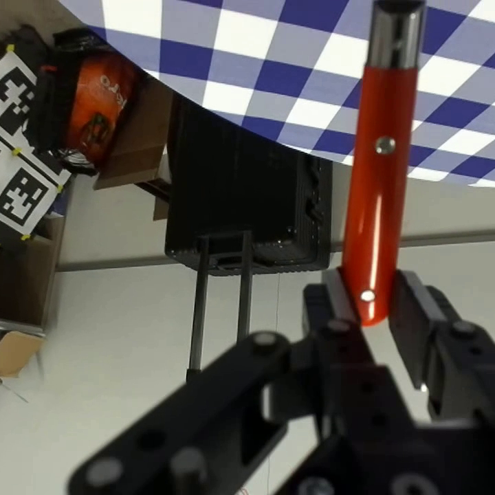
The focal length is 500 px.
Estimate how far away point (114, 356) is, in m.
1.72
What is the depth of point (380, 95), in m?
0.14
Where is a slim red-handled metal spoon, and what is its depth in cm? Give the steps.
Location: (381, 185)
Edge pixels: (353, 158), (408, 164)
Span in the image = √((408 - 353)² + (164 - 158)²) = 55 px
True span ≈ 1.6 cm
Depth = focal length · true span / span in the image = 500 · 1.6 / 55 = 14.5 cm
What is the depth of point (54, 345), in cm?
184.9
